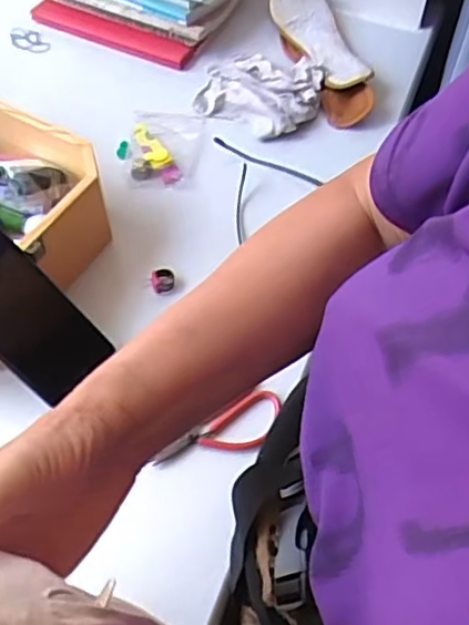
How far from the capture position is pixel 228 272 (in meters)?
0.371

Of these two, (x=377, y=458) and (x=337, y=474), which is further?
(x=337, y=474)

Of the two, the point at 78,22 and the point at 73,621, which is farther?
the point at 78,22

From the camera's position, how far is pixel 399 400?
0.267 meters

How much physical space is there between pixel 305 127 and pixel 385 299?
508 millimetres

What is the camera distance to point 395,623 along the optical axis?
25.5 centimetres

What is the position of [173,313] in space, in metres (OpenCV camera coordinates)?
(-0.032, 0.001, 0.354)

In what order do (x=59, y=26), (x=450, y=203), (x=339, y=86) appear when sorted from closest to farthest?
(x=450, y=203) < (x=339, y=86) < (x=59, y=26)

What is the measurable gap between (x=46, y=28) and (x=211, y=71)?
0.737ft

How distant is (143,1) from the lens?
83.5 centimetres

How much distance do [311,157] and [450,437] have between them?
22.33 inches

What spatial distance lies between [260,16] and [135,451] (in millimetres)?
802

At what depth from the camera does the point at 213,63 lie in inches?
32.73

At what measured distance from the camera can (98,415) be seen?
30.9 cm

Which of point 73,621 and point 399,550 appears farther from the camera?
point 399,550

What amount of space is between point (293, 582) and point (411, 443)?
121 mm

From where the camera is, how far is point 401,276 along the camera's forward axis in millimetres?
305

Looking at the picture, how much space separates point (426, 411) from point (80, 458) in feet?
0.489

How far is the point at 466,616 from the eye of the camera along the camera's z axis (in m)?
0.224

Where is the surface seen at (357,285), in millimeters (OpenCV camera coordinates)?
(63, -14, 333)

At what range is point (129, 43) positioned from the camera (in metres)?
0.857

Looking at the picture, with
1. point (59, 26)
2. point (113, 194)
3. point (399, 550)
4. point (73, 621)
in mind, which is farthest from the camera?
point (59, 26)

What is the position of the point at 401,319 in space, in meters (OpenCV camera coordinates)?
(0.073, 0.003, 0.279)
